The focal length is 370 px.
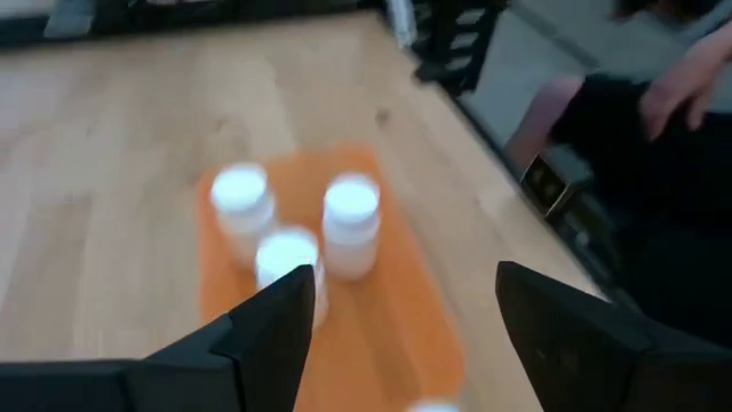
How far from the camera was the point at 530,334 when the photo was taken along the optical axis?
0.288ft

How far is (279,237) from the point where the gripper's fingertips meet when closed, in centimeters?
12.3

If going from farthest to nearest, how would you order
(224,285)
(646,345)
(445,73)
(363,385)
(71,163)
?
(445,73) → (71,163) → (224,285) → (363,385) → (646,345)

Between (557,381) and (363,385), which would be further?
(363,385)

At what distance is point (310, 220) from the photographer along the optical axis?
316 millimetres

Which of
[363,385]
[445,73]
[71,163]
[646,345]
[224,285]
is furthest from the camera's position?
[445,73]

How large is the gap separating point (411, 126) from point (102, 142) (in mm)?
313

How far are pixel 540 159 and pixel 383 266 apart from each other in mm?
158

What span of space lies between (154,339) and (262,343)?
0.740ft

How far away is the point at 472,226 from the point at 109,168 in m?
0.337

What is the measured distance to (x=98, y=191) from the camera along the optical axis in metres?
0.323

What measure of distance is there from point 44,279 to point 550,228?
40.2 cm

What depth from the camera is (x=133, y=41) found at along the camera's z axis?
19.14 inches

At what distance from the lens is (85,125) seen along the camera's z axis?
1.242 ft

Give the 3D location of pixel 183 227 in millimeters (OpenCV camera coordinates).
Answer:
(-153, 14, 305)

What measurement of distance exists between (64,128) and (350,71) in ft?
1.033

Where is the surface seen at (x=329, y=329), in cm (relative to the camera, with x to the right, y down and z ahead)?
(-2.7, 8.3, 25.7)

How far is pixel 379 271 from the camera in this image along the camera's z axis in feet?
0.946

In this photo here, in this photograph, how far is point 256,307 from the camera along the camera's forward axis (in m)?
0.077

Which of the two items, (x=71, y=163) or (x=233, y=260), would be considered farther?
(x=71, y=163)

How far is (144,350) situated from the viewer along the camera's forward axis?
24.1cm

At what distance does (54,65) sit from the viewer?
0.442 m

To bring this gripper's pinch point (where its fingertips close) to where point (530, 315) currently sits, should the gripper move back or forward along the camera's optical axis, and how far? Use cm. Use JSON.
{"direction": "back", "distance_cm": 2.2}

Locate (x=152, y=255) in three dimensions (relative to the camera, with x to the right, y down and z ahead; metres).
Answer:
(-0.168, 0.036, 0.286)

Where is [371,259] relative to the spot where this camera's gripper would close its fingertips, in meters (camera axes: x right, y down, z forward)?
(-0.009, 0.017, 0.164)

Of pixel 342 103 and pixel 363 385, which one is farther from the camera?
pixel 342 103

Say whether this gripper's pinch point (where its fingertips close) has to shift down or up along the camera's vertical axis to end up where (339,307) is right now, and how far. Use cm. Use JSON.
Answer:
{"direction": "down", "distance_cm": 5.1}
